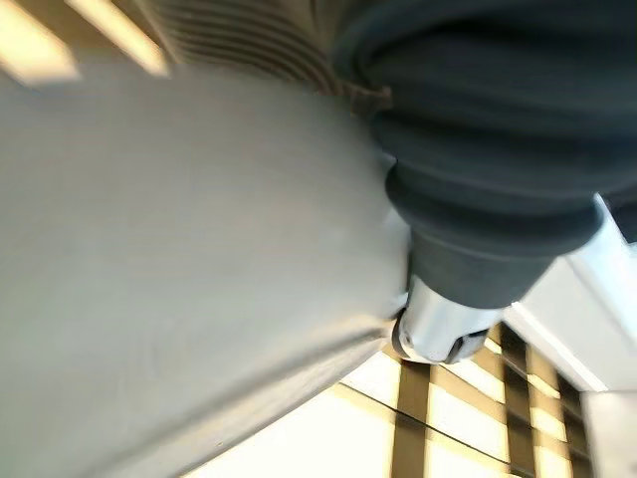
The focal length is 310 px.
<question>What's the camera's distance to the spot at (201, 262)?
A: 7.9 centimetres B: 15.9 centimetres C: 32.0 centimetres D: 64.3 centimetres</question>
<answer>A</answer>
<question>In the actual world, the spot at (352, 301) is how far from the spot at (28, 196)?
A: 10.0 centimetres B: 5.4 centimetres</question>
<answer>A</answer>
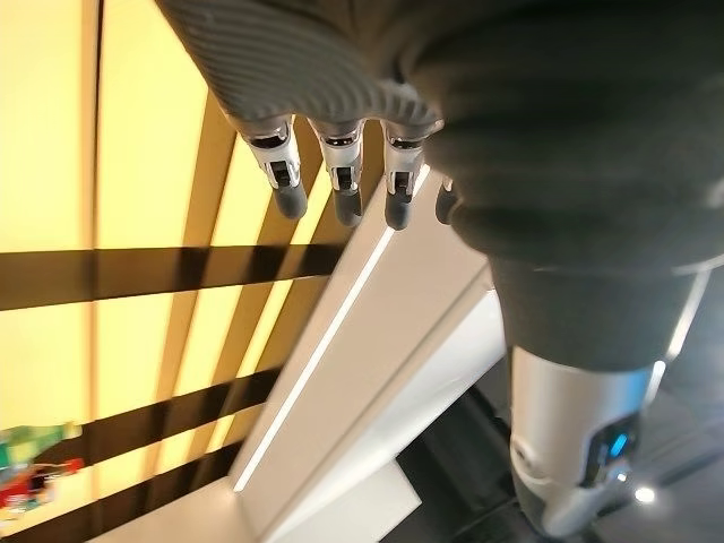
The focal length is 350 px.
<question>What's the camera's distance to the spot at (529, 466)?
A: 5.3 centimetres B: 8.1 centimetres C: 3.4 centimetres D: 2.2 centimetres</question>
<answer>B</answer>
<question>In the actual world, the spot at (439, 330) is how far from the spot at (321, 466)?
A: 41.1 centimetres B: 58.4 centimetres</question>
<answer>B</answer>
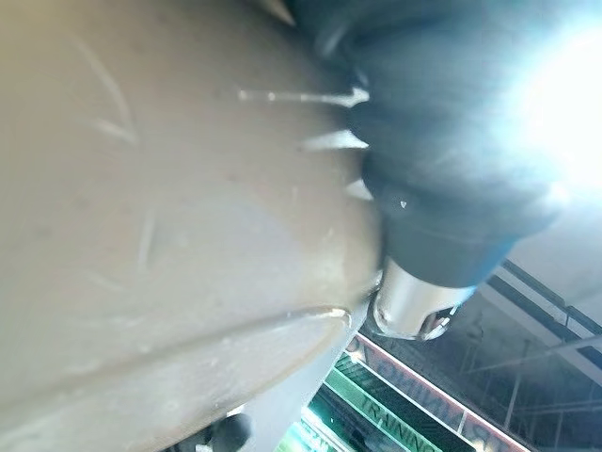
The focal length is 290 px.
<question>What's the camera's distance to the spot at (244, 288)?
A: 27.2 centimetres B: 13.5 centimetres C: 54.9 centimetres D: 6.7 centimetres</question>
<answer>D</answer>
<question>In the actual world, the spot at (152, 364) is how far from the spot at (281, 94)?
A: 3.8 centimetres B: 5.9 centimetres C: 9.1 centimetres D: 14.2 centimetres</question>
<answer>B</answer>
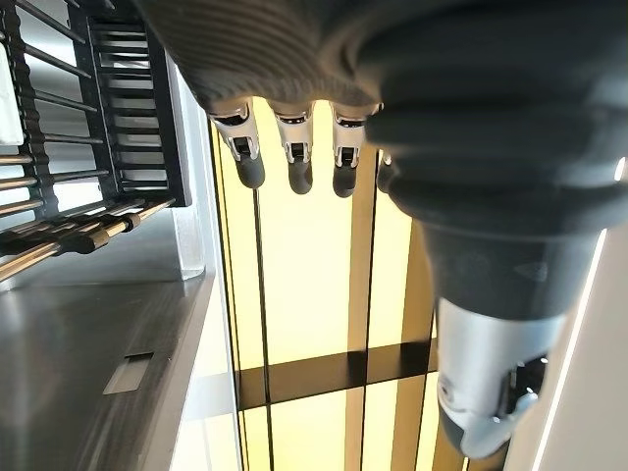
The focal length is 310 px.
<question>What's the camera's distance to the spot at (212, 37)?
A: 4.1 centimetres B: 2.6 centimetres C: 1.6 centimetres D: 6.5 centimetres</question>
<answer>D</answer>
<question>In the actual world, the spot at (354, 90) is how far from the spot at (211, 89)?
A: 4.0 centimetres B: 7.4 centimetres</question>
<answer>A</answer>
